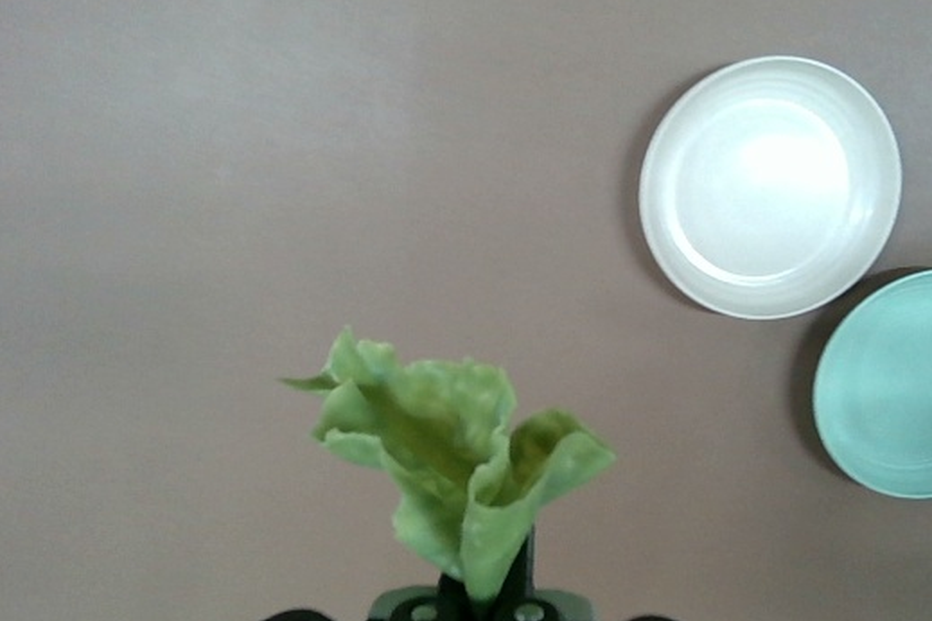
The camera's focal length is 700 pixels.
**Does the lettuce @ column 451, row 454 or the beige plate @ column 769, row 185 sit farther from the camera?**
The beige plate

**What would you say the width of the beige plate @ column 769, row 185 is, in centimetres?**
19.9 cm

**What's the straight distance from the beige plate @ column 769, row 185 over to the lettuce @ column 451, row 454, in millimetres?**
467 mm

